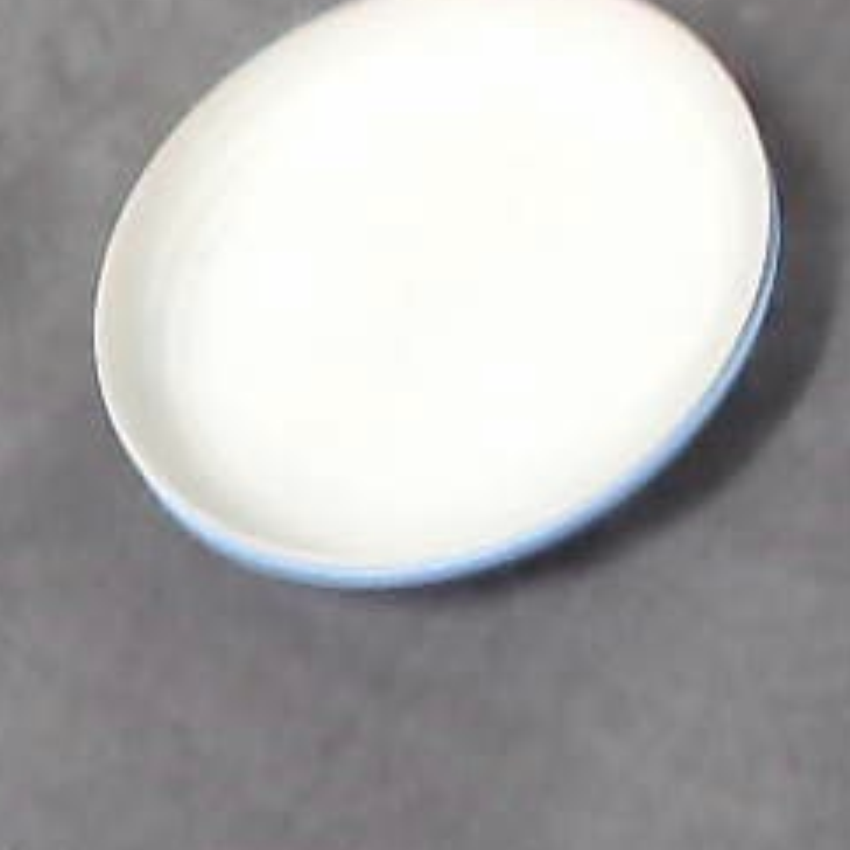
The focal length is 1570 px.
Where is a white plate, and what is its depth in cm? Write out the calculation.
Pixel: (435, 281)
Opposite edges: (126, 449), (746, 111)
Apparent span = √((746 - 126)² + (449 - 111)²) = 706 px
Real span ≈ 20.1 cm
Distance from the camera = focal length × real span / apparent span = 1570 × 20.1 / 706 = 44.7 cm
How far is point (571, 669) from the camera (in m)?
0.412
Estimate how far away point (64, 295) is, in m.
0.559
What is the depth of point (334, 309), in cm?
49.3
